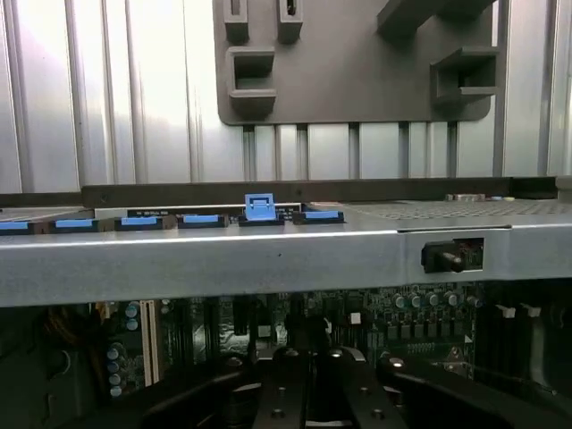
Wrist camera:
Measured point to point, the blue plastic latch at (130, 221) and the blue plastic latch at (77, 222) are 1.7 centimetres apart.
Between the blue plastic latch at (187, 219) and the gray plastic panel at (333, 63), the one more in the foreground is the blue plastic latch.
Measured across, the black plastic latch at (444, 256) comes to 1.1 centimetres.
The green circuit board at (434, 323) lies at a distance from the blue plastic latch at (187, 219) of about 22.3 centimetres.
